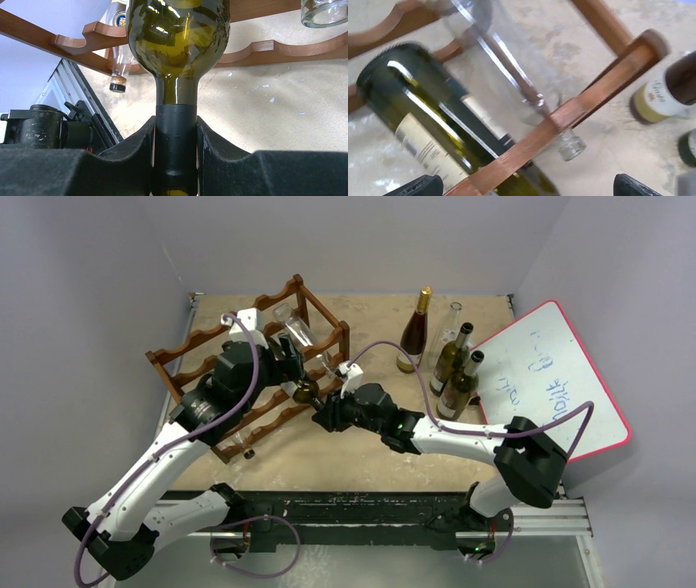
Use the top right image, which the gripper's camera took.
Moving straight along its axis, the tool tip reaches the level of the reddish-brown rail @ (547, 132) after 6 cm.
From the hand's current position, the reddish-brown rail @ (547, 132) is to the right.
